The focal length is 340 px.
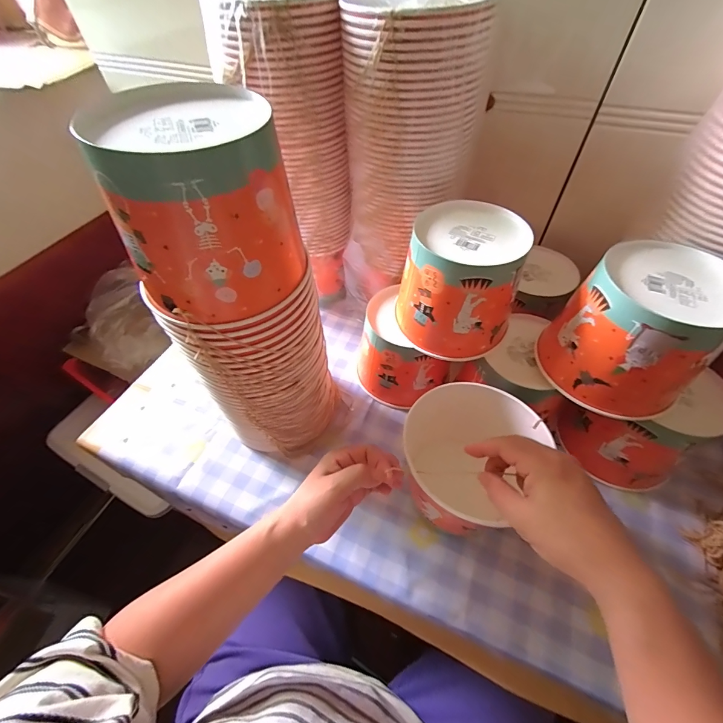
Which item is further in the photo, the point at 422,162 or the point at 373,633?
the point at 373,633

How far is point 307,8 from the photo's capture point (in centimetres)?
36.9

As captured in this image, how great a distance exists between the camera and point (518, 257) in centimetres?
36.3

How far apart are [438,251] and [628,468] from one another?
1.222ft

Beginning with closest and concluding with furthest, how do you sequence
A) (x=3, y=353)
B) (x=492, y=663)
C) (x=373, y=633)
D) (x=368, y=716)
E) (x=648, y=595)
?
(x=648, y=595), (x=368, y=716), (x=492, y=663), (x=3, y=353), (x=373, y=633)

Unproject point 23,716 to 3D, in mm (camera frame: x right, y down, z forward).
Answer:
(-208, 218, 212)

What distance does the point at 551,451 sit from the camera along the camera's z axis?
261mm

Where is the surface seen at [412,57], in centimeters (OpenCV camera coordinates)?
(5.2, -30.6, 34.8)

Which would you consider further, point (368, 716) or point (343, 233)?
point (343, 233)

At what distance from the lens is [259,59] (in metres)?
0.39

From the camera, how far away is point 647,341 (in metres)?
0.32

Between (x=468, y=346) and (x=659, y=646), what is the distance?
0.30 metres

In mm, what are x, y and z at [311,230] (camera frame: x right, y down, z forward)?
(-81, -209, 551)

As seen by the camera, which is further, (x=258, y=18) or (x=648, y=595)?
(x=258, y=18)

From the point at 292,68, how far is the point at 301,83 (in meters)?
0.02

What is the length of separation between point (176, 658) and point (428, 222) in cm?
50.8

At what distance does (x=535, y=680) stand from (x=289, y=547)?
0.35 metres

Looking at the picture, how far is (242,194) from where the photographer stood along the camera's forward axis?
24.3cm

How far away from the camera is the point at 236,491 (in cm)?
48.4

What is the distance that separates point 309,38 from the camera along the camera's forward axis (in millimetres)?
386

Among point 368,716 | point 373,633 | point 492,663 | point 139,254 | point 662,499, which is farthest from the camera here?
point 373,633

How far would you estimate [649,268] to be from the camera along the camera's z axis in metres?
0.36

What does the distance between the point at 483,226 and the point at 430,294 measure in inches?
4.31
